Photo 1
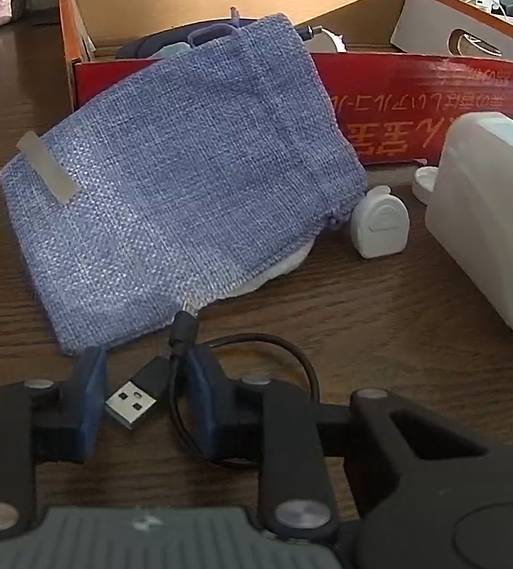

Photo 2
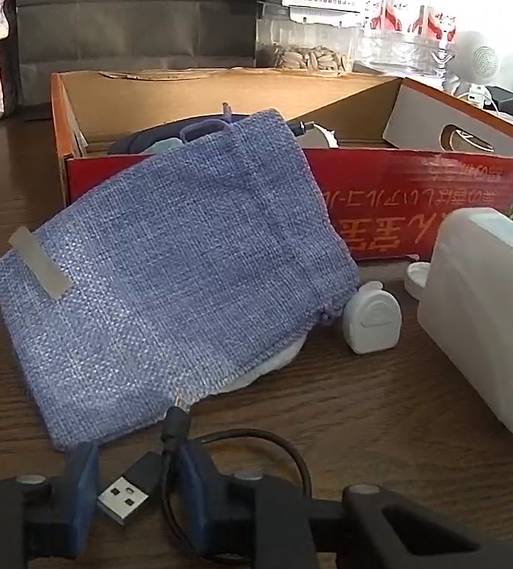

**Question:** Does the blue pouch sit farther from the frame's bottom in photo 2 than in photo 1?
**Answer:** no

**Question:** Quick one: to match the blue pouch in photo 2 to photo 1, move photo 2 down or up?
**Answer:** up

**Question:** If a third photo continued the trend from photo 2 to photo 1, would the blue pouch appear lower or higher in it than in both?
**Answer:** higher

